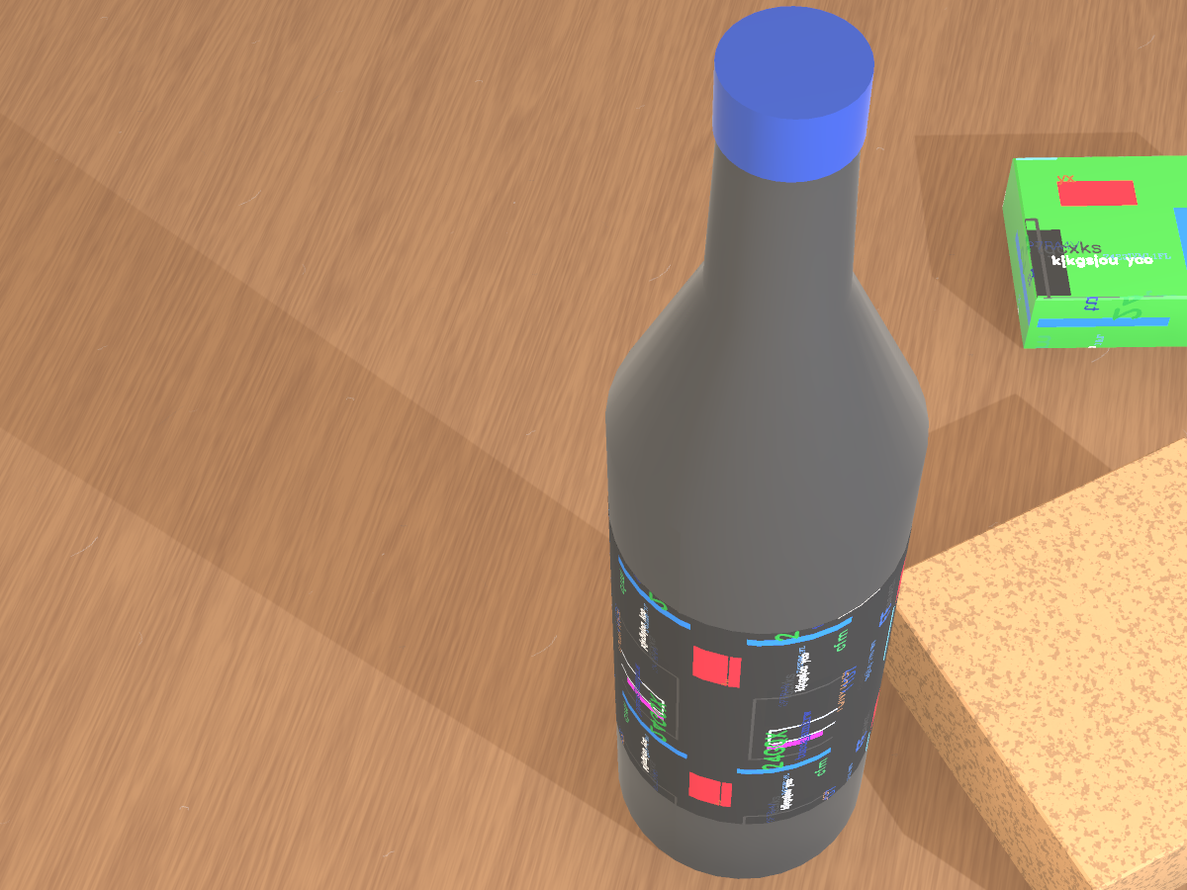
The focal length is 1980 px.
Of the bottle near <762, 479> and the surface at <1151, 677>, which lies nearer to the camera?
bottle near <762, 479>

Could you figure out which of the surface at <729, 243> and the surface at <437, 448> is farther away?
surface at <437, 448>

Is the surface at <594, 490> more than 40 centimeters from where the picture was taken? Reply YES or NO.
YES.

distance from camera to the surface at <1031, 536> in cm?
61.5

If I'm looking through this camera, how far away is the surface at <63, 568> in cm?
66.7

